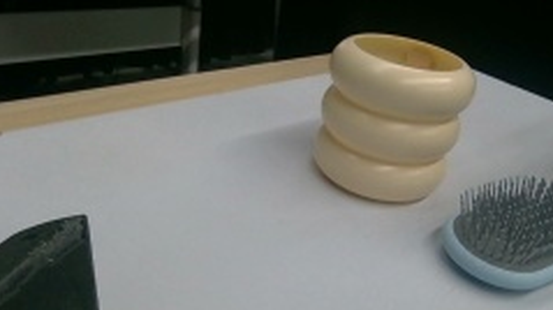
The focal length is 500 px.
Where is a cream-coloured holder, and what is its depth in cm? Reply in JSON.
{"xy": [396, 98], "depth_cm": 31.9}
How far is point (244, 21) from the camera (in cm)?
244.6
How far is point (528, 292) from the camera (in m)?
0.31
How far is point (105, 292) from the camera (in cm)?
25.5
